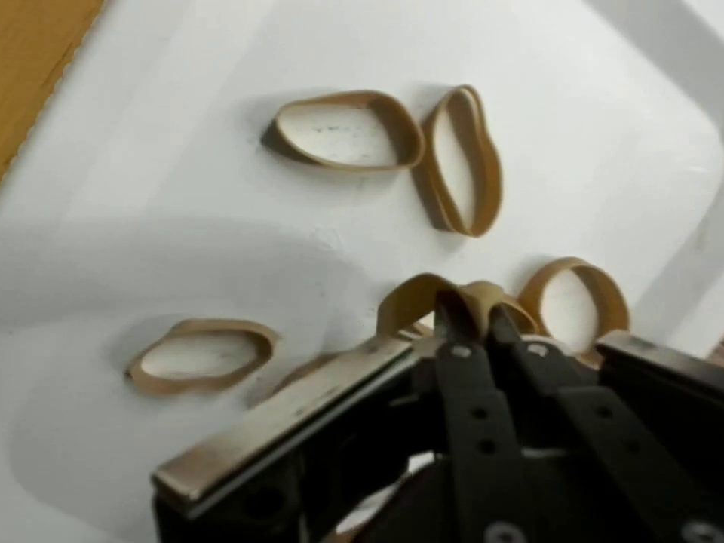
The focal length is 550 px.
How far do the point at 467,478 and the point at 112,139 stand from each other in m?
0.165

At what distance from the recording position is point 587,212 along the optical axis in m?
0.217

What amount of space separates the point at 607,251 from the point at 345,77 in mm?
124

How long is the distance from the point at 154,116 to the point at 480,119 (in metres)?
0.114

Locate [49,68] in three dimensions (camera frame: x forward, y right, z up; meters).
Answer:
(0.321, -0.179, 0.116)

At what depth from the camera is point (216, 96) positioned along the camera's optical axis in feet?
0.623

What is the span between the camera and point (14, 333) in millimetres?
200

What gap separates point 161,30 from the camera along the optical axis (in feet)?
0.596

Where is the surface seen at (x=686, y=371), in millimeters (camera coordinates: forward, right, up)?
(109, 65, -20)

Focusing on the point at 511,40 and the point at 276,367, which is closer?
the point at 511,40

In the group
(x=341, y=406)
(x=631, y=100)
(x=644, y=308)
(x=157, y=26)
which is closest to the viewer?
(x=341, y=406)

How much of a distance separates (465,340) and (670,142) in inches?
5.65

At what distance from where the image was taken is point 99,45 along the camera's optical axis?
0.179 m

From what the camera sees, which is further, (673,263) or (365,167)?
(673,263)

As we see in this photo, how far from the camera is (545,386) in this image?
0.352ft

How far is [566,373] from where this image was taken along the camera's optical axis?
0.369 ft

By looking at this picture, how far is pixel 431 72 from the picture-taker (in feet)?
0.647

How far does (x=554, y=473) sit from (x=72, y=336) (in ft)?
0.588

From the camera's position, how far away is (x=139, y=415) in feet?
0.707

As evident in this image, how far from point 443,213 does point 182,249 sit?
9.8 cm

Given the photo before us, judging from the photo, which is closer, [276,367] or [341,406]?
[341,406]

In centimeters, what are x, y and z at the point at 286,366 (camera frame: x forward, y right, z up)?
(21.8, -3.0, -3.8)

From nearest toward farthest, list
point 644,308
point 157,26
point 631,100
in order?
point 157,26, point 631,100, point 644,308
